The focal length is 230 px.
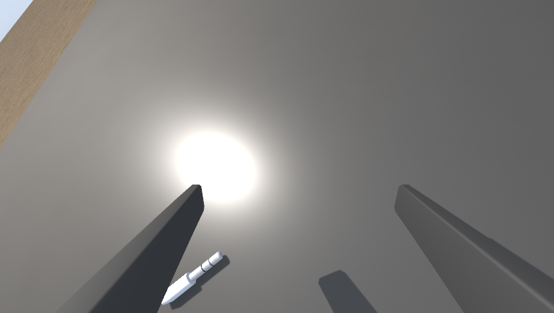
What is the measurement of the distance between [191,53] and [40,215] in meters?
0.267

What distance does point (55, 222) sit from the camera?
0.257 meters

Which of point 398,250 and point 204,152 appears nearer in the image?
point 398,250

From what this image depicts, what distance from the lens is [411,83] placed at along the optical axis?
18.7cm

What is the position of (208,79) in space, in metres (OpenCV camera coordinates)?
(-0.081, -0.090, 0.268)

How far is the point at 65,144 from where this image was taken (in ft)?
1.011

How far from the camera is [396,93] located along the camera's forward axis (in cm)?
18.8

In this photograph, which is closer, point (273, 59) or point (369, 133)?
point (369, 133)

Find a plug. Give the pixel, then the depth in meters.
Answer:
[189,279], 0.176 meters

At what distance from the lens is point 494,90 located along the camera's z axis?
6.53 inches

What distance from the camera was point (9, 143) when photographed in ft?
1.171

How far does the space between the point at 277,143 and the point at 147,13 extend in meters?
0.353

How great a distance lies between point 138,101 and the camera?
29.4 cm

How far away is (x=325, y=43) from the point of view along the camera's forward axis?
0.763ft

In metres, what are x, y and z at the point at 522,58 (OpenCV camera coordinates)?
(0.181, -0.073, 0.168)

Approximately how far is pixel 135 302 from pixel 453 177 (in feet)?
0.605

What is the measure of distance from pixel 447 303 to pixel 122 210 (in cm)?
27.7

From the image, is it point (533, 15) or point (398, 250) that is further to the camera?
point (533, 15)
